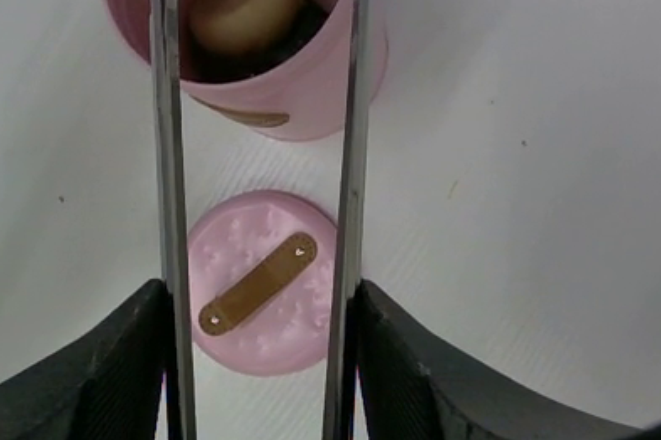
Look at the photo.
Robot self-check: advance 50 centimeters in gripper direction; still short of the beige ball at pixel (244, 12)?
No
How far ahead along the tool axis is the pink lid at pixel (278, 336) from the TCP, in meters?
About 0.101 meters, forward only.
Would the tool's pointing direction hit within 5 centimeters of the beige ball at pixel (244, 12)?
No
